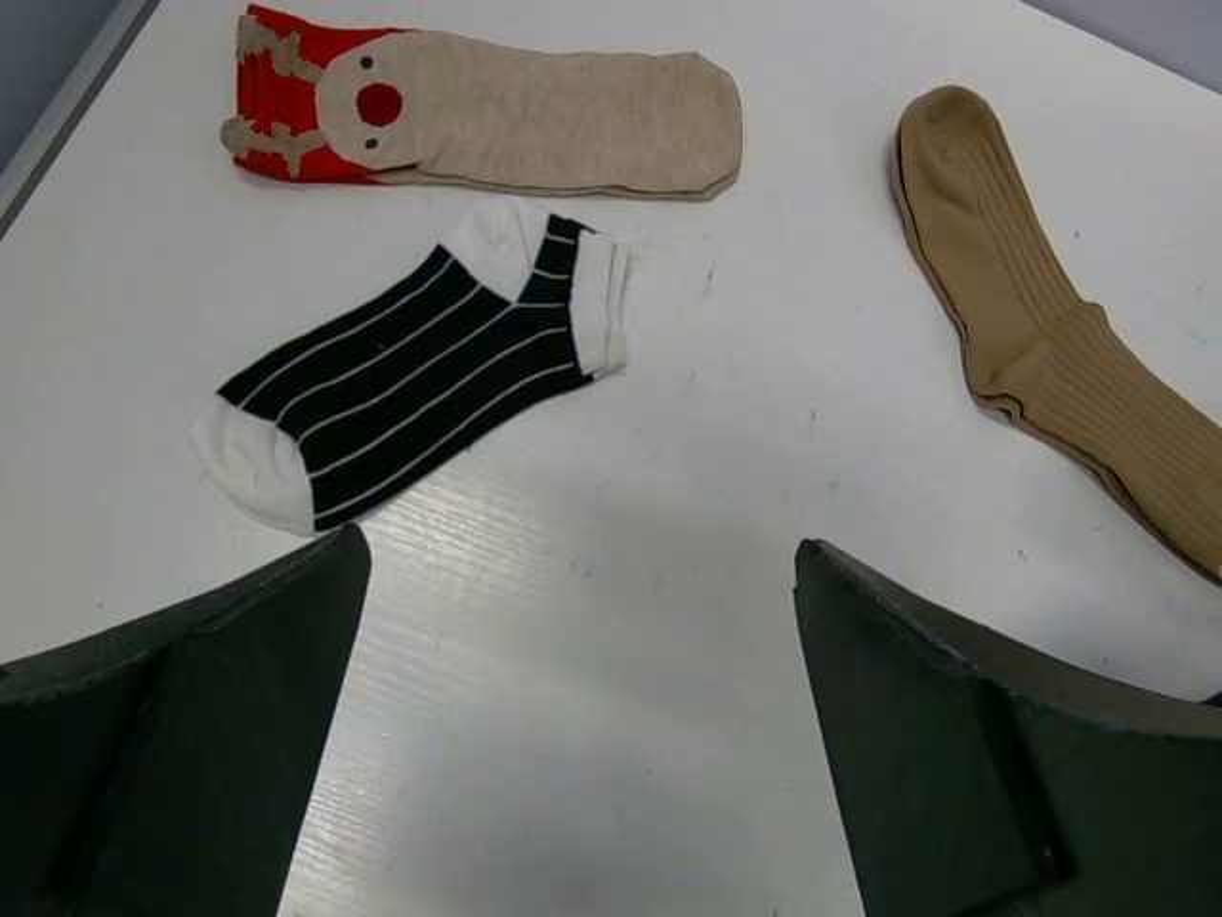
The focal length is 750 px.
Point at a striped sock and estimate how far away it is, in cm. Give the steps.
Pixel: (503, 323)
Edges: (217, 479), (616, 246)
Apparent span = √((616 − 217)² + (479 − 246)²) = 462 px
True span ≈ 20.4 cm
Depth = focal length × true span / apparent span = 750 × 20.4 / 462 = 33.1 cm
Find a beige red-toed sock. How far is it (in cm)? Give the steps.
Pixel: (379, 106)
Edges: (238, 89), (741, 144)
Apparent span = √((741 − 238)² + (144 − 89)²) = 506 px
True span ≈ 24.3 cm
Depth = focal length × true span / apparent span = 750 × 24.3 / 506 = 36.0 cm
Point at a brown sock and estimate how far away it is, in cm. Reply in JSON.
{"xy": [1045, 362], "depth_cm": 38.7}
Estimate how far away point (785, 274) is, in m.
0.383
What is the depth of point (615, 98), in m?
0.377
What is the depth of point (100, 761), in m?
0.072
